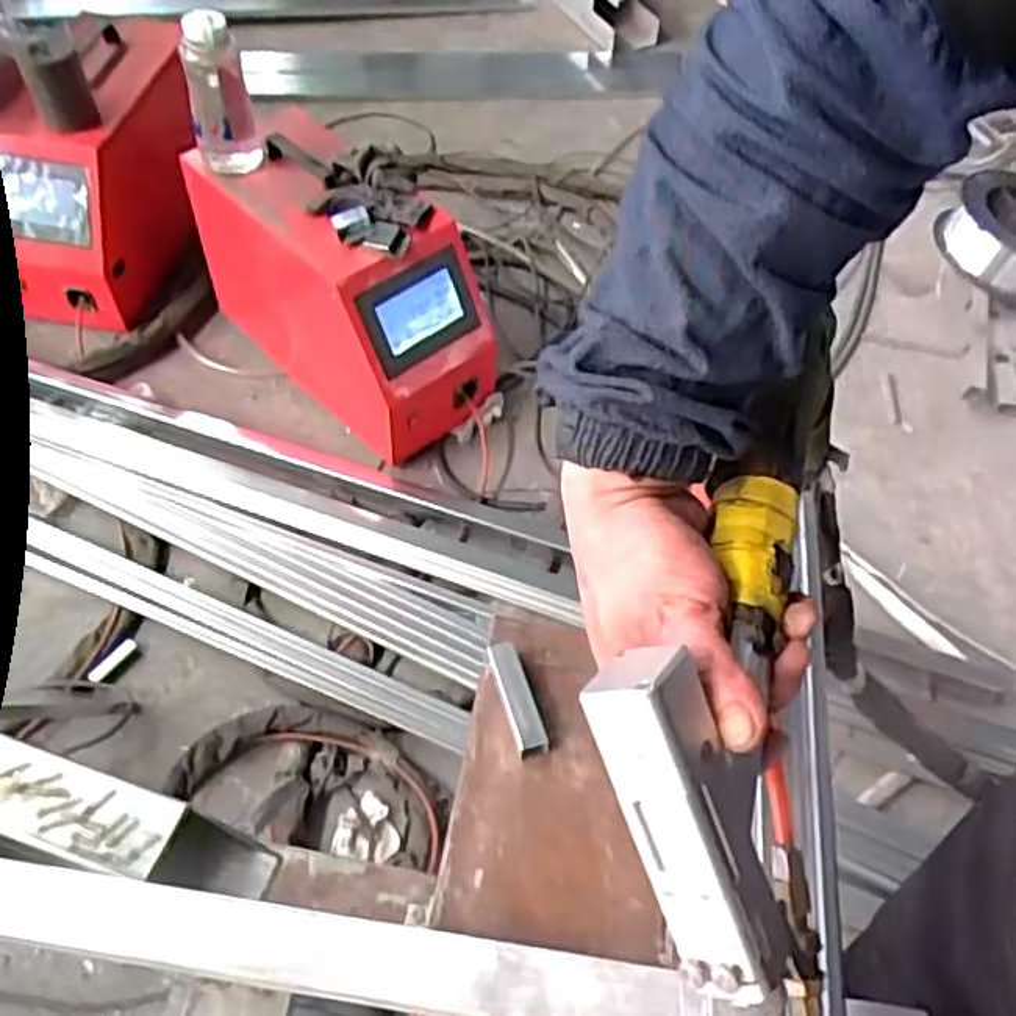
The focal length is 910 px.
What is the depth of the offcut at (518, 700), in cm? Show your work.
Edge pixels: (498, 643), (536, 754)
Physical size ≈ 8.6 cm
Apparent size = √((536 − 498)² + (754 − 643)²) = 117 px
Distance from the camera = focal length × physical size / apparent size = 910 × 8.6 / 117 = 66.9 cm
